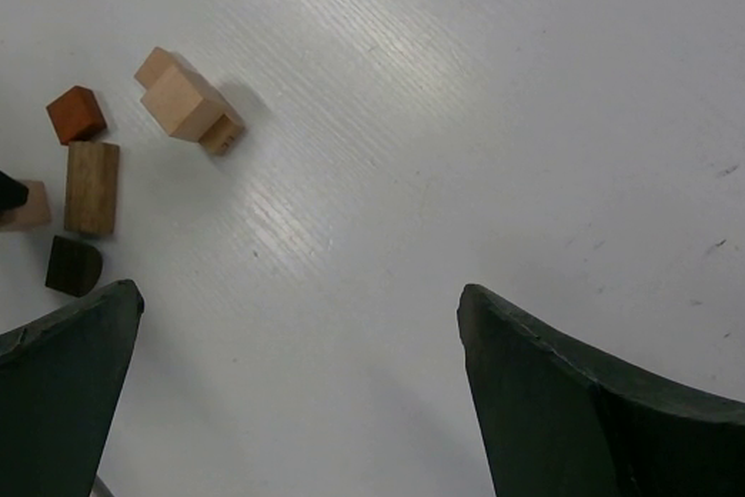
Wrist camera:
<question>If this photo were printed and then turned round through a half circle, which side would the reddish-brown block at 74,114 be on, left or right?</question>
<answer>right</answer>
<question>A gripper heading camera-right to come level with the dark brown block at 74,263 halts here. Which error is this, overshot or stopped short?</question>
<answer>overshot</answer>
